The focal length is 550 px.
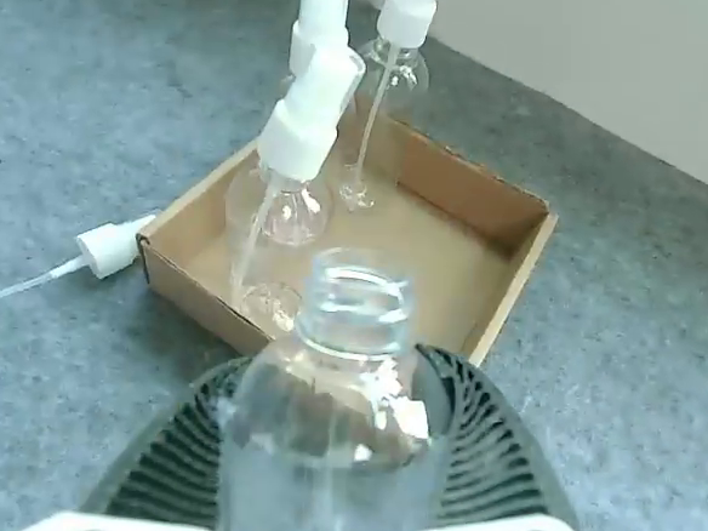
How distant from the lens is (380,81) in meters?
0.259

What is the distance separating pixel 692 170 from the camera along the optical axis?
15.97 inches

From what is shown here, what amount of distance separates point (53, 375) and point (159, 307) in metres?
0.052

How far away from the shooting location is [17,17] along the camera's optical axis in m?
0.366

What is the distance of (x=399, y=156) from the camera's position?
1.003 ft

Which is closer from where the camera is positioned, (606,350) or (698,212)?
(606,350)

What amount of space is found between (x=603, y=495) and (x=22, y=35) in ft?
1.413

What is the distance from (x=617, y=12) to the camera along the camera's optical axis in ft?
1.204

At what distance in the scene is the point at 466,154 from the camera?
0.374m

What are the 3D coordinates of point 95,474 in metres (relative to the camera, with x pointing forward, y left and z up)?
(0.219, 0.102, -0.082)

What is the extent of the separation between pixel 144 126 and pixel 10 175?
3.03 inches

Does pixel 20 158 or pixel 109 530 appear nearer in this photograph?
pixel 109 530

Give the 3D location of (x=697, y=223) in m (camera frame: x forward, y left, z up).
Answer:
(0.377, -0.239, 0.029)

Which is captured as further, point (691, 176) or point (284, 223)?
point (691, 176)

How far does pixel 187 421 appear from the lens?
0.311 ft

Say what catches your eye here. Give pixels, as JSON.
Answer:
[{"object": "open-necked bottle", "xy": [352, 300]}]

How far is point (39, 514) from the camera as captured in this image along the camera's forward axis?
0.683 ft

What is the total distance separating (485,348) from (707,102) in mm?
273
